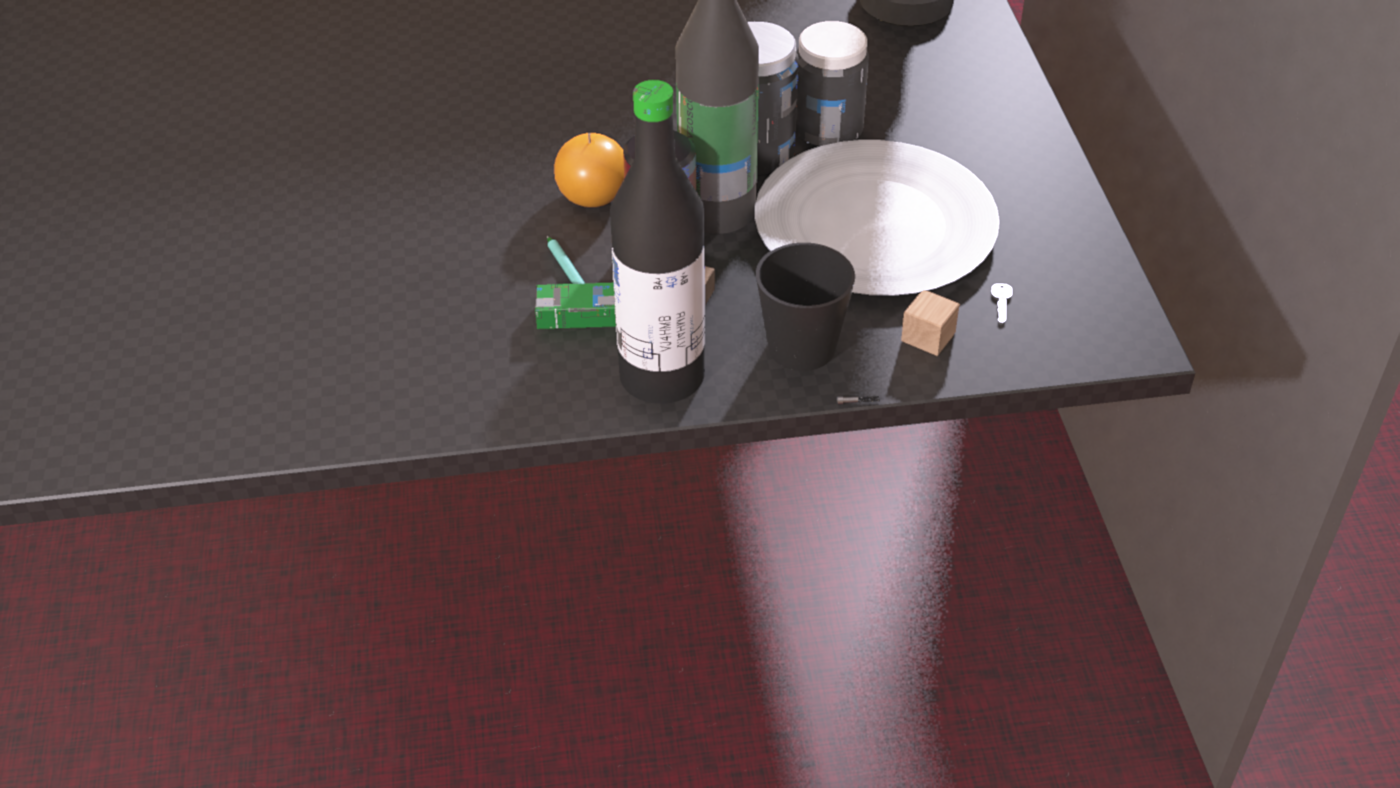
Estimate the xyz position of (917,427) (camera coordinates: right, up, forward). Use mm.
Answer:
(317, -49, 2423)

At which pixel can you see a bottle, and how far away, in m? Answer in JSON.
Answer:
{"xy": [658, 261], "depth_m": 1.333}

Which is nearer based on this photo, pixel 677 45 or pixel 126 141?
pixel 677 45

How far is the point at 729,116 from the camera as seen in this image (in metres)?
1.514

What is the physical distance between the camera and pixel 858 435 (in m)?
2.413

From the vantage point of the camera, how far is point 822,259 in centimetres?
146.9

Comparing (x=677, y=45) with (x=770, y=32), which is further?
(x=770, y=32)

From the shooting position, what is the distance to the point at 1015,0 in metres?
3.221

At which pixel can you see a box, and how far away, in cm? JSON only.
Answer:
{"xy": [575, 305], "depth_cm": 150.5}

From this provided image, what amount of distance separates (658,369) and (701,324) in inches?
2.10

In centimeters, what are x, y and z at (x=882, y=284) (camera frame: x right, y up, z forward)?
(16.9, 10.1, 153.8)

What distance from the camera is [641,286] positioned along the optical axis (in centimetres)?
135.5

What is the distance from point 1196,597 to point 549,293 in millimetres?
937

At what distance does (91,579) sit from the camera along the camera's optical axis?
7.334 ft

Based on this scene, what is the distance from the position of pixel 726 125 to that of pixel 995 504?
3.194 ft

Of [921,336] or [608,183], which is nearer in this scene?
[921,336]

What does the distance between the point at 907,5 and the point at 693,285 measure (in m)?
0.625

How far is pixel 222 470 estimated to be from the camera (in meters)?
1.398

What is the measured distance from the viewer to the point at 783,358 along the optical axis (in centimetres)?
147.1
